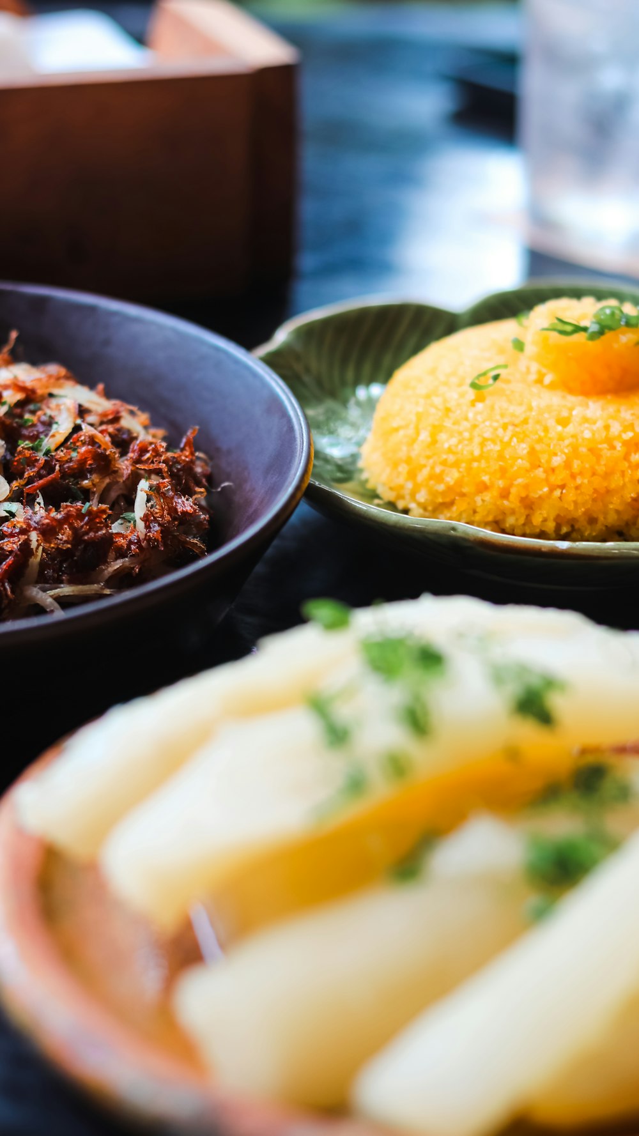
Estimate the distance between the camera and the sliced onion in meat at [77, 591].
18.2 in
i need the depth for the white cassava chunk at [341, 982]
12.0 in
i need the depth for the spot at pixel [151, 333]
23.0 in
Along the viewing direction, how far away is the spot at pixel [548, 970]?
11.7 in
